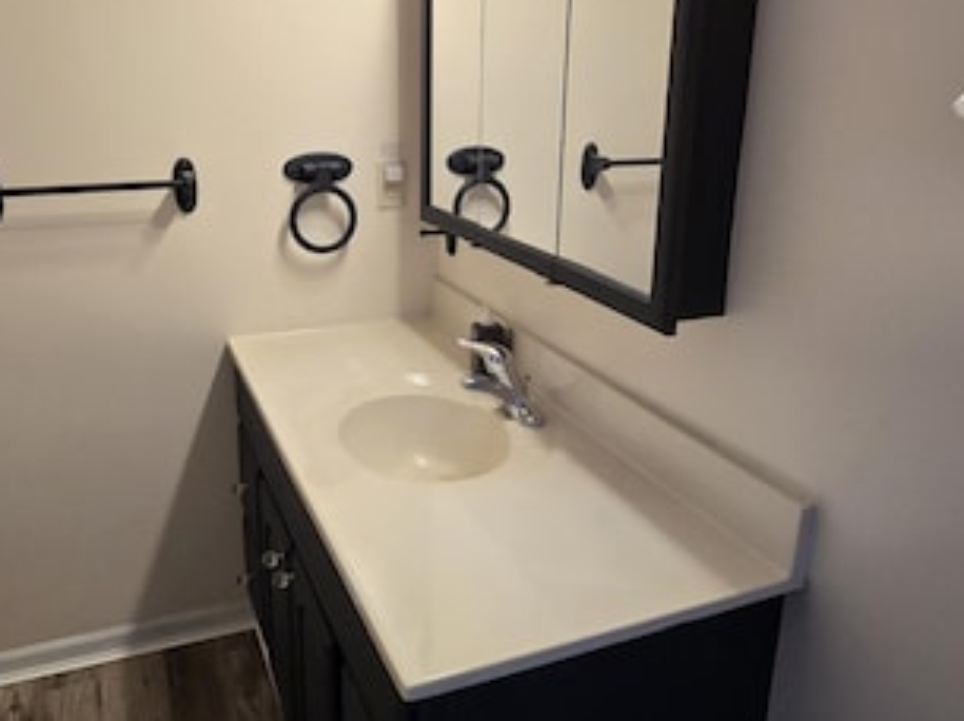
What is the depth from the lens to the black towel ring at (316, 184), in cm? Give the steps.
Edge pixels: (319, 151), (320, 255)
Physical span across the line of sight ≈ 23.3 cm
Apparent span = √((320 - 319)² + (255 - 151)²) = 104 px
Focal length ≈ 850 px
Distance from the camera = focal length × physical span / apparent span = 850 × 23.3 / 104 = 190.4 cm
